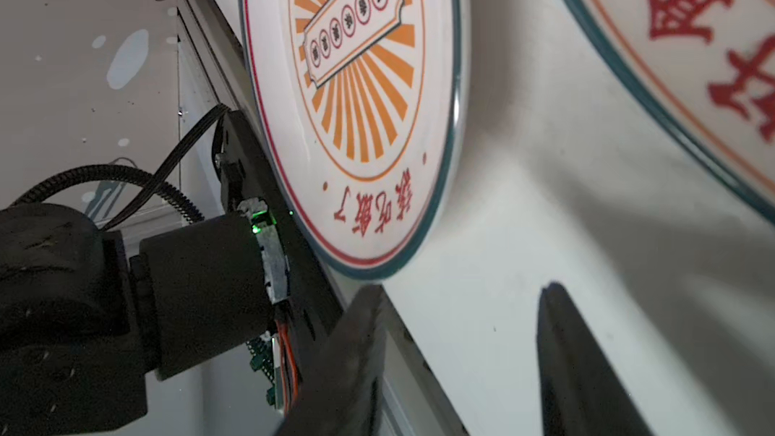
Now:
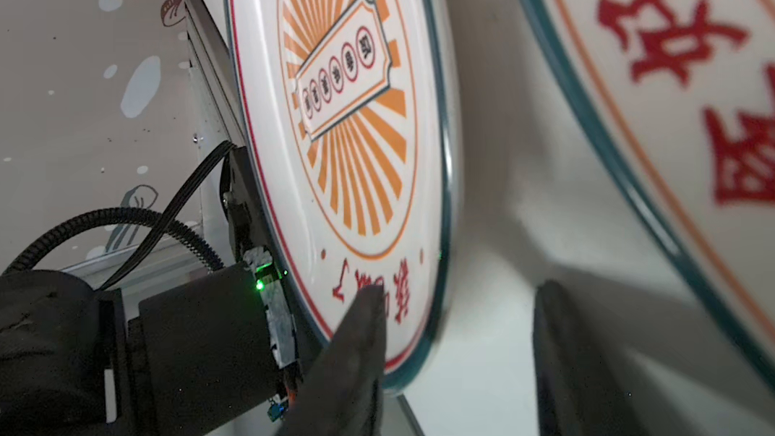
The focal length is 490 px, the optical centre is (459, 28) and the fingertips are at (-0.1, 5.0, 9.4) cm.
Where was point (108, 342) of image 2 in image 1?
[112, 273]
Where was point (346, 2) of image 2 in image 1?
out of view
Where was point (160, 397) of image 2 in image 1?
[164, 320]
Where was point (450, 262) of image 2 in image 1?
[453, 152]
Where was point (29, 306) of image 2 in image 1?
[49, 231]
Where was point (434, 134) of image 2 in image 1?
[445, 50]
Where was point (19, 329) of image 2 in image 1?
[42, 248]
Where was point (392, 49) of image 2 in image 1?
out of view
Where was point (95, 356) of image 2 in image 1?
[104, 280]
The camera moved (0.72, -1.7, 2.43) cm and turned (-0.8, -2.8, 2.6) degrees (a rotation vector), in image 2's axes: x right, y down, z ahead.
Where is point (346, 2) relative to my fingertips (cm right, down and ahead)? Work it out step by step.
In image 1: out of view, so can't triangulate
Estimated depth ≈ 14.2 cm
Right of the camera = (x - centre x) * depth / focal length = (346 - 459) * 14.2 / 490 = -3.3 cm
Down from the camera = (y - centre y) * depth / focal length = (2 - 28) * 14.2 / 490 = -0.8 cm
Offset = (right, down, depth) - fingertips = (-3.3, -0.8, 14.2) - (-0.1, 5.0, 9.4) = (-3.2, -5.8, 4.8) cm
Between the fingers? no
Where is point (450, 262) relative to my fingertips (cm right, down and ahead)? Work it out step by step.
In image 1: (453, 152)
Lens distortion: small
Without the rotation = (453, 152) rotated by (0.8, 2.8, -2.6) degrees = (482, 144)
Parallax in y = 144 - 262 = -118 px
Pixels from centre = 144 - 28 = 116 px
Depth = (focal length * move down - pixels from centre * move ahead) / parallax = (490 * (-1.7) - 116 * 2.43) / (-118) = (-833 - 281.88) / (-118) = -1114.88 / (-118) = 9.4 cm
Right of the camera ≈ -0.2 cm
Down from the camera ≈ 4.2 cm
Offset = (right, down, depth) - fingertips = (-0.2, 4.2, 9.4) - (-0.1, 5.0, 9.4) = (-0.1, -0.8, 0.0) cm
Between the fingers? yes
